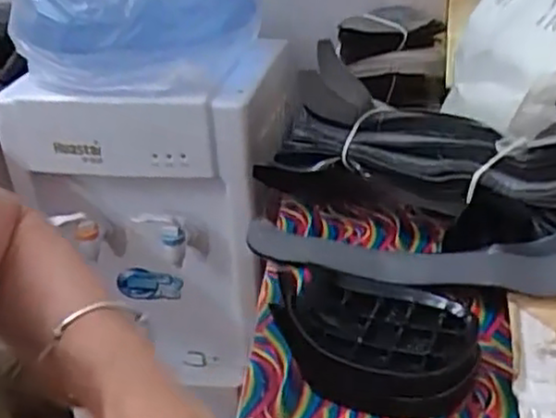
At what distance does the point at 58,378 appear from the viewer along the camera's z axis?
349 millimetres

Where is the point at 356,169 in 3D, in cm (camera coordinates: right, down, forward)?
(7.0, -3.5, 63.1)

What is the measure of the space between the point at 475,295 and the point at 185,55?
370mm

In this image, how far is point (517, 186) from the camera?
1.853 feet

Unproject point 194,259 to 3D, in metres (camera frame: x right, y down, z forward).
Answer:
(-0.098, 0.059, 0.836)

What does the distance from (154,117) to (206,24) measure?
0.116 metres

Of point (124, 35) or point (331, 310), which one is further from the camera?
point (124, 35)

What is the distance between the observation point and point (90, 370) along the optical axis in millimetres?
314

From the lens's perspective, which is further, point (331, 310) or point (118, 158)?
point (118, 158)

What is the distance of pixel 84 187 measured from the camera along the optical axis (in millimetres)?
801

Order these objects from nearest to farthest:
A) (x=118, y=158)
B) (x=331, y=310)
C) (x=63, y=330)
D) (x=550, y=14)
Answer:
1. (x=63, y=330)
2. (x=331, y=310)
3. (x=550, y=14)
4. (x=118, y=158)

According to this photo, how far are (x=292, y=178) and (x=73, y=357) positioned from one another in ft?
1.204

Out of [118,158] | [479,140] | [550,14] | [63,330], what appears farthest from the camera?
[118,158]

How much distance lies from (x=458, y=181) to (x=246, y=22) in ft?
1.096

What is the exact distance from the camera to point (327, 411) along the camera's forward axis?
0.451 metres

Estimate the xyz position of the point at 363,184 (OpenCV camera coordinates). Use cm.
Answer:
(7.8, -2.2, 65.1)

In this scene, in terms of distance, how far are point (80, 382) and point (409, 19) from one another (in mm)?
737

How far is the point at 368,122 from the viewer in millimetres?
641

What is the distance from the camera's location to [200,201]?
30.44 inches

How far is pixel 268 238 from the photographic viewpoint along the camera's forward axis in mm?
636

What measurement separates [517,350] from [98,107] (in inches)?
18.33

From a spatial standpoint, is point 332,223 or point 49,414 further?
point 49,414

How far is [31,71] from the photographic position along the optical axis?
2.502ft
